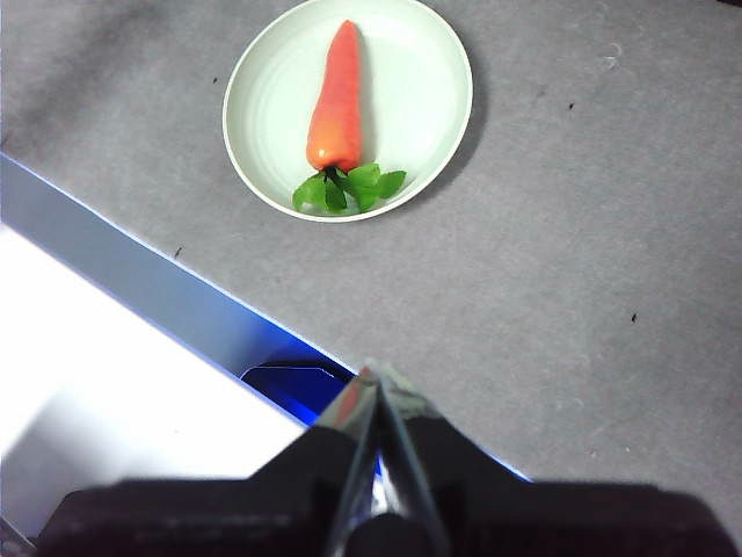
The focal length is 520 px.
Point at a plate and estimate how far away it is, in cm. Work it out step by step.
Position in the image: (415, 70)
Opposite edges: (223, 110), (470, 110)
Size in pixels = 470 - 223 = 247 px
True size: about 19.9 cm
Distance = focal length * true size / size in pixels = 520 * 19.9 / 247 = 41.9 cm
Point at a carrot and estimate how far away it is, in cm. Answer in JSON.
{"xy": [333, 142], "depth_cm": 38.3}
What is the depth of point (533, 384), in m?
0.35
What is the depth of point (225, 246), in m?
0.42
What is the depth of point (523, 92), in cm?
40.5
